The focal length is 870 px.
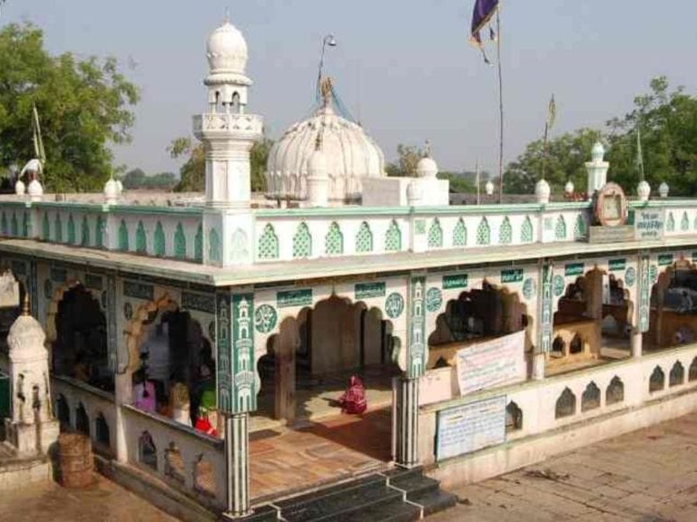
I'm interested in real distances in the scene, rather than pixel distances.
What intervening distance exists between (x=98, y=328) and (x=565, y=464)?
9.44 m

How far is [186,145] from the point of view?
4249cm

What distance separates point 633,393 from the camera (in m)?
14.4

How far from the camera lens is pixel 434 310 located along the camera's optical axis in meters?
11.1

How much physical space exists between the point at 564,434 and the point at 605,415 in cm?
113

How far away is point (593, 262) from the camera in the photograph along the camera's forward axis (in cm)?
1341

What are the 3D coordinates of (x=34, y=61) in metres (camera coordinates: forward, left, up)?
(23.85, 8.53, 5.45)

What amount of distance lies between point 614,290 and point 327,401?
17.2 m

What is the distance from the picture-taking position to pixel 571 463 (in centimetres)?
1266

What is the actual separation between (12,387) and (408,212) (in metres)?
5.62

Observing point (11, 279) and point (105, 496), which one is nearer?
point (105, 496)

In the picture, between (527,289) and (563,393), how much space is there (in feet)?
6.37

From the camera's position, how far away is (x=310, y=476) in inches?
421

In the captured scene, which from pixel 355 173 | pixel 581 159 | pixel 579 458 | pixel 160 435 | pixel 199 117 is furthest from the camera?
pixel 581 159

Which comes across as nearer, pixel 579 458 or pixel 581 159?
pixel 579 458

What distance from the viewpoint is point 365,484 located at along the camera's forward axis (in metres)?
10.5

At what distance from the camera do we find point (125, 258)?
9.95 metres

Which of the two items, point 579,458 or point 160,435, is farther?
point 579,458

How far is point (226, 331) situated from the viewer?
9.15 meters

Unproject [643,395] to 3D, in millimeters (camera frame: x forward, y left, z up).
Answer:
(14641, -4956, -2261)

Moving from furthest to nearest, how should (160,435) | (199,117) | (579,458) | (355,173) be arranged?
1. (355,173)
2. (579,458)
3. (160,435)
4. (199,117)

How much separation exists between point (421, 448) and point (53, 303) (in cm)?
550

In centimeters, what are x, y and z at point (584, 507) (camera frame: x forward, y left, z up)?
(1088, -295, -308)
